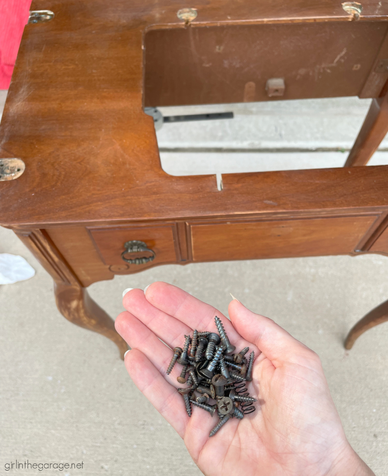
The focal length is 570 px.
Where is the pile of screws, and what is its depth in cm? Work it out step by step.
Location: (214, 375)
Edges: (194, 331), (236, 417)
Size in pixels = √((236 − 194)² + (417 − 331)²) = 96 px
Real size ≈ 6.2 cm
Distance from the camera = focal length × real size ÷ size in pixels = 570 × 6.2 ÷ 96 = 36.8 cm
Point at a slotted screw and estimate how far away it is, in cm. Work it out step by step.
Location: (224, 336)
Edges: (215, 316), (231, 353)
Size in pixels = √((231 − 215)² + (353 − 316)²) = 40 px
Real size ≈ 2.6 cm
Distance from the camera = focal length × real size ÷ size in pixels = 570 × 2.6 ÷ 40 = 37.0 cm
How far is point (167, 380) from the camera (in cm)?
38.6
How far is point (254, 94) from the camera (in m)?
0.49
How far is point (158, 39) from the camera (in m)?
0.44
